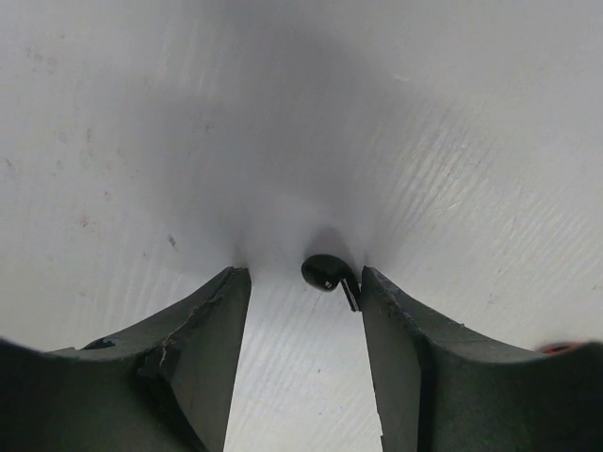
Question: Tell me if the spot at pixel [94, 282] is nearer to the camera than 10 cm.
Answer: No.

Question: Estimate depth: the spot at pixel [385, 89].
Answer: About 12.3 cm.

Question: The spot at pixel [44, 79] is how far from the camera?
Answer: About 12.4 cm.

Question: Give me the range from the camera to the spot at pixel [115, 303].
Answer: About 16.0 cm.

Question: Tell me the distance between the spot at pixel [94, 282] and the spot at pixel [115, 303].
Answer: About 1.3 cm.

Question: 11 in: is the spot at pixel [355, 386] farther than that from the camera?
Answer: No.

